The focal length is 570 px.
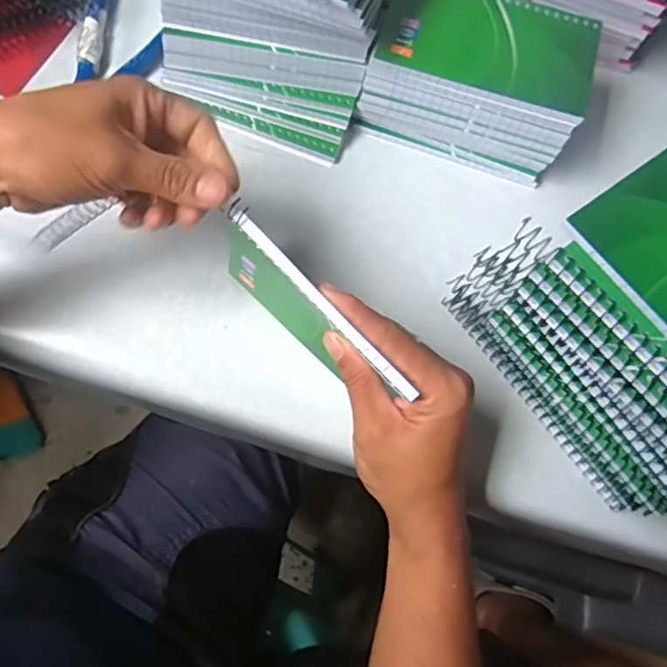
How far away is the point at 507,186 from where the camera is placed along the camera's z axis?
1.316 ft

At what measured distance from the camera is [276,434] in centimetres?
34.2

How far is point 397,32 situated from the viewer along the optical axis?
360 millimetres

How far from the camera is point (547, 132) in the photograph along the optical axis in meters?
0.369

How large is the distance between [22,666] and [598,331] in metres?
0.297

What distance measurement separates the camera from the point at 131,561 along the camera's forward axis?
407 millimetres

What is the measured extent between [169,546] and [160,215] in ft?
0.872

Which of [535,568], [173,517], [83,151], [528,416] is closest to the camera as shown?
[83,151]

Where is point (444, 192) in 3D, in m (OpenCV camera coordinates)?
(0.073, -0.096, 0.398)

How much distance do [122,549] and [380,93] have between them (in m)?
0.367

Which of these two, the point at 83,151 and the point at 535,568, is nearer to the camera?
the point at 83,151

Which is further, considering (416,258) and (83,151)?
(416,258)

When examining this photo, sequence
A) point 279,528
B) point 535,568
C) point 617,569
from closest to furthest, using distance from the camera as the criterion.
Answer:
point 279,528, point 617,569, point 535,568

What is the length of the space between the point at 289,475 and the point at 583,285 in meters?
0.359

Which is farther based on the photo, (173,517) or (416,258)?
(173,517)

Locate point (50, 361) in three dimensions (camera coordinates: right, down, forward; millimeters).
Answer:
(-174, 17, 335)

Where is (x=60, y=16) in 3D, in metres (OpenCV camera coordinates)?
(-0.199, -0.231, 0.400)

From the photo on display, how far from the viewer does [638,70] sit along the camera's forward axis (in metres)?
0.449

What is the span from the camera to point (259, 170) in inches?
15.02

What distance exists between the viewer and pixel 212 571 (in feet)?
1.462

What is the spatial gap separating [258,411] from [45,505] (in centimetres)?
21.8

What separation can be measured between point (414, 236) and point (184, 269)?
151 mm

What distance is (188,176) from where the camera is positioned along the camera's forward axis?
0.266 metres
